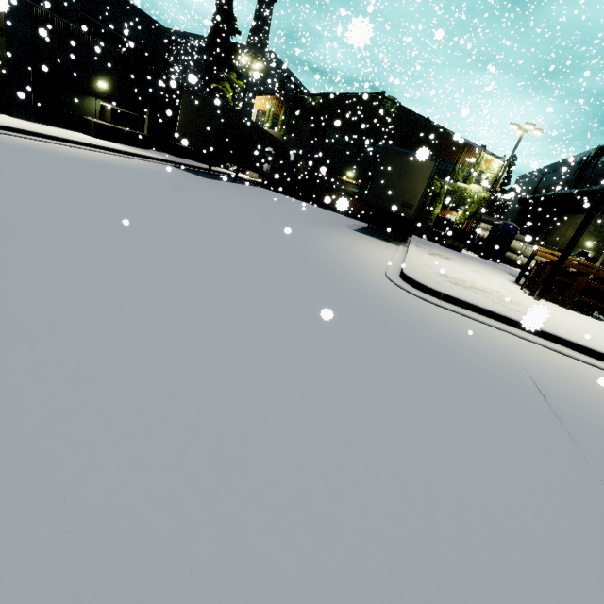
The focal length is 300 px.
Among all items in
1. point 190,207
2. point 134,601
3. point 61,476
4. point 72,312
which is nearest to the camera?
point 134,601

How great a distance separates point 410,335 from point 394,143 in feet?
91.6

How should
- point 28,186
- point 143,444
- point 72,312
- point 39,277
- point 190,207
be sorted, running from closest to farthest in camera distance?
1. point 143,444
2. point 72,312
3. point 39,277
4. point 28,186
5. point 190,207

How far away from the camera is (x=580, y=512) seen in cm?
244

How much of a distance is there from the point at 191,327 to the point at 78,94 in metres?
21.7

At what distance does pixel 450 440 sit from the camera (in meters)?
2.78

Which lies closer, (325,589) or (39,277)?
(325,589)

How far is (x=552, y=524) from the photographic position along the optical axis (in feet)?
7.39

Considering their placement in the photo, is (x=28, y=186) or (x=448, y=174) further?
(x=448, y=174)

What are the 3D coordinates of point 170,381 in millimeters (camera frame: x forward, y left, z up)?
(2424, 1057, -640)

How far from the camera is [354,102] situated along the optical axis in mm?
27797

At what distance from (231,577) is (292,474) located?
65 centimetres

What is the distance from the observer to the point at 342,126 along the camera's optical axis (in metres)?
28.7

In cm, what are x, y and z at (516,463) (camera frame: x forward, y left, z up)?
(276, -196, -148)

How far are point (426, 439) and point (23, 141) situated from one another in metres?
15.7

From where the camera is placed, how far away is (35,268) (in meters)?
3.38

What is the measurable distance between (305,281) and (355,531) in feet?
14.2

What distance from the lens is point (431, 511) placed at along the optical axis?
2.05 meters

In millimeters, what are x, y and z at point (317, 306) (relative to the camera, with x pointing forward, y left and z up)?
(4793, -247, -67)

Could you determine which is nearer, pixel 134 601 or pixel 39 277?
pixel 134 601

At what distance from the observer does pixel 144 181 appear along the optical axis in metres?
10.7

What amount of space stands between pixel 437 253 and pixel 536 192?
1270 inches

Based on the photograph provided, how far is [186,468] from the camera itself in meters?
1.82
